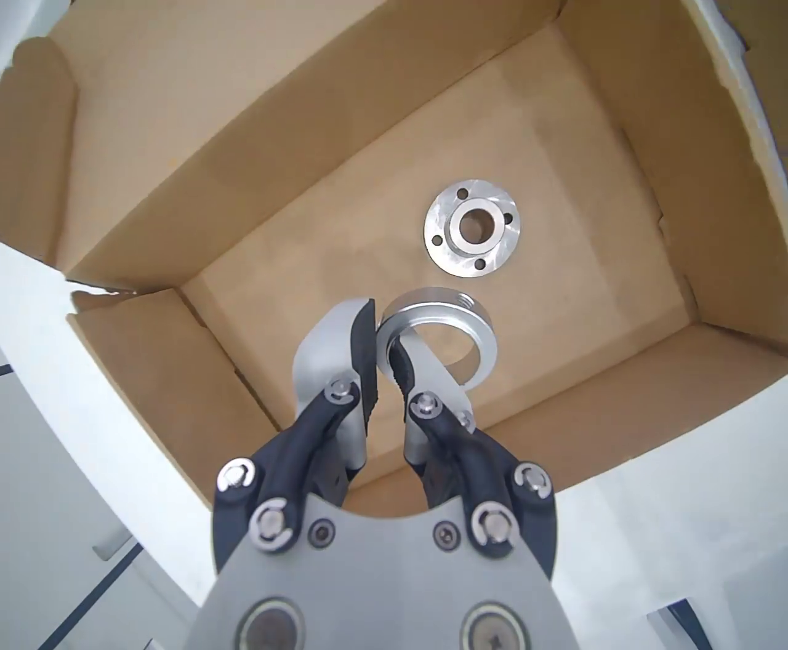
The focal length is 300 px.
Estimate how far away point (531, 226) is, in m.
0.17
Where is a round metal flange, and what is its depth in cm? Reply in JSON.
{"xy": [445, 217], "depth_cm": 17.4}
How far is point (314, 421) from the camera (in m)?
0.08
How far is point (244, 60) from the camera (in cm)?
12.9
